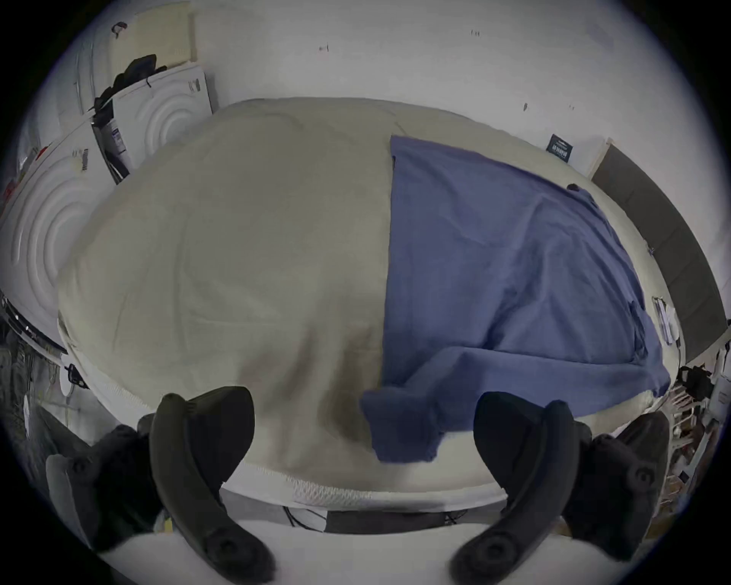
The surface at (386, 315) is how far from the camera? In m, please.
Approximately 0.166 m.
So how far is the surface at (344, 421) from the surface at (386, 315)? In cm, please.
8.5 cm or so.
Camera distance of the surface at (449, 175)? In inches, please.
The depth is 10.8 in.
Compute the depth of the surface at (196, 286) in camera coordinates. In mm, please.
The camera is 164 mm from the surface at (196, 286).
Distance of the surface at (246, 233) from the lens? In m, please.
Its depth is about 0.196 m.
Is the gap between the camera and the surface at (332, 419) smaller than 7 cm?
No.
